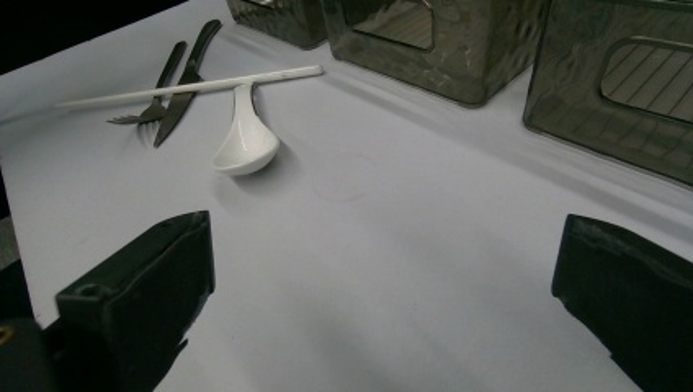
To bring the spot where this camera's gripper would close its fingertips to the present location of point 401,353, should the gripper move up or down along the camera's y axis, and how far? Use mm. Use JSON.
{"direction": "down", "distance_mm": 55}

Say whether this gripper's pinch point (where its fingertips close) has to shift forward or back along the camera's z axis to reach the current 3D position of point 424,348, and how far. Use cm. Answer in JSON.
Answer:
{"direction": "forward", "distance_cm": 2.5}

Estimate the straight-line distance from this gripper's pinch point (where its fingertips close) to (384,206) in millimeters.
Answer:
77

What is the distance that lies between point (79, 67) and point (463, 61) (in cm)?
43.2

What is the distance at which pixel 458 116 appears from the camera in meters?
0.227

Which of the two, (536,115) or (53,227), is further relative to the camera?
(53,227)

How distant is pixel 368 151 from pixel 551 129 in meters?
0.104

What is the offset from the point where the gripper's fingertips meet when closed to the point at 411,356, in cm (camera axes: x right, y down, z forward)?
(1.6, 5.5, 2.4)

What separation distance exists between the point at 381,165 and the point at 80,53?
0.447 metres

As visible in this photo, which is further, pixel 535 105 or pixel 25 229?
pixel 25 229

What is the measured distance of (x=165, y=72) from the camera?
34.8 cm

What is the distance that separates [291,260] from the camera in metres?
0.177

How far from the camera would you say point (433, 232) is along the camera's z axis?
0.172m

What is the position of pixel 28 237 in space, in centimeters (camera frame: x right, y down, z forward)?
(-20.3, 2.7, 22.5)

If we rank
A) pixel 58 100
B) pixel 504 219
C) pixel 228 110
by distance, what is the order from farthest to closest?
pixel 58 100 > pixel 228 110 > pixel 504 219

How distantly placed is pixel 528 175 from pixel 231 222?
16.3 centimetres

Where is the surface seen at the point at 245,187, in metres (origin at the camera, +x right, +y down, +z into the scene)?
(-0.062, -0.005, 0.219)

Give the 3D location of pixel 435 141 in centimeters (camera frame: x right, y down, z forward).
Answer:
(5.4, -3.3, 21.5)

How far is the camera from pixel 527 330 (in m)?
0.135

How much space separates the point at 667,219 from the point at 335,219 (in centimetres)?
15.0

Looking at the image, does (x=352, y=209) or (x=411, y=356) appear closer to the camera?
(x=411, y=356)

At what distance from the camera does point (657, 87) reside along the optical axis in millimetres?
211

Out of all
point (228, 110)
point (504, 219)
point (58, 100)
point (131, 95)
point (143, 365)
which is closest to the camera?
point (143, 365)

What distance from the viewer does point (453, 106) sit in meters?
0.234

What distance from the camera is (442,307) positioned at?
147mm

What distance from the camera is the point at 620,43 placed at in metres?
0.151

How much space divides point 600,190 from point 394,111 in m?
0.127
